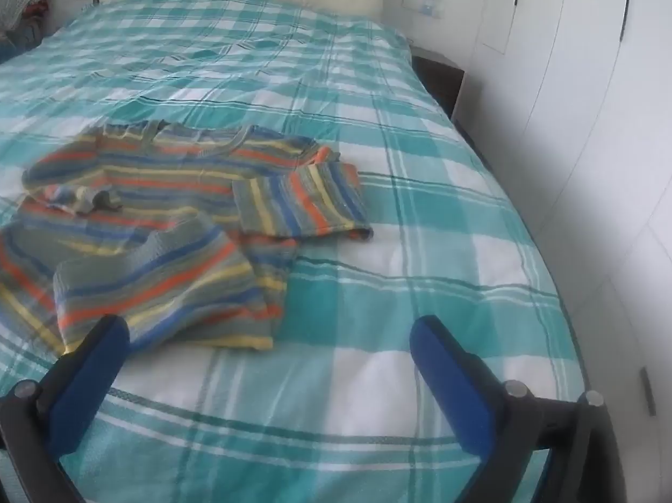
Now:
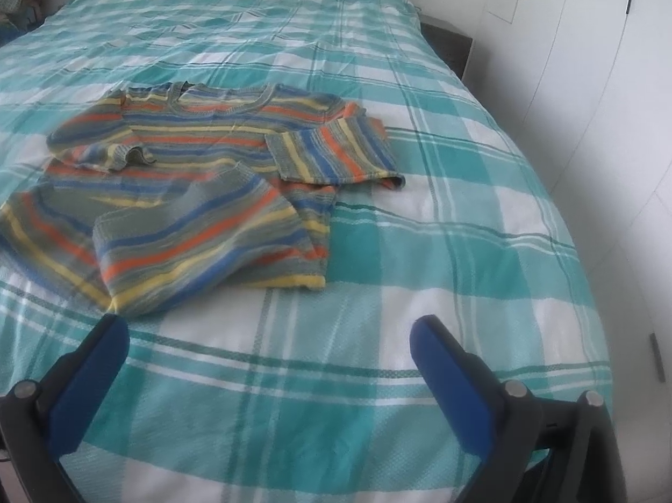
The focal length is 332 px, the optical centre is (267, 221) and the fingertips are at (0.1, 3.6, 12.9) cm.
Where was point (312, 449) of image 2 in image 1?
out of view
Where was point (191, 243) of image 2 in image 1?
[144, 296]
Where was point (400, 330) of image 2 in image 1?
[351, 393]
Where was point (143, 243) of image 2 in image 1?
[98, 294]
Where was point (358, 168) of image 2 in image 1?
[324, 220]
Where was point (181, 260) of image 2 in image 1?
[133, 314]
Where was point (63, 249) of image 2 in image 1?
[27, 292]
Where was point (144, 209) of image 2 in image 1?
[104, 257]
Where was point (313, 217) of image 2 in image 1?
[269, 273]
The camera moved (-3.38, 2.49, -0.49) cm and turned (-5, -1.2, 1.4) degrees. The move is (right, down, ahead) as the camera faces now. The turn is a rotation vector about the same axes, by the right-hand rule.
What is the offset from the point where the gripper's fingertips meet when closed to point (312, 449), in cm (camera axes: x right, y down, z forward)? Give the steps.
Same point in image 1: out of view, so can't triangulate
Estimated depth ≈ 18.3 cm
Right of the camera ≈ 3.0 cm
Down from the camera ≈ 15.3 cm
From the fingertips = (right, down, depth) − fingertips = (3.0, 15.3, 18.3) − (0.1, 3.6, 12.9) = (2.9, 11.7, 5.4) cm
Between the fingers? no
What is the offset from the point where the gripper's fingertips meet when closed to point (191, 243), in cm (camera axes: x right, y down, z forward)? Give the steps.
Same point in image 1: (144, 296)
Lens distortion: too large to triangulate
Estimated depth ≈ 28.0 cm
Right of the camera ≈ -6.6 cm
Down from the camera ≈ 1.9 cm
From the fingertips = (right, down, depth) − fingertips = (-6.6, 1.9, 28.0) − (0.1, 3.6, 12.9) = (-6.7, -1.7, 15.1) cm
Between the fingers? no
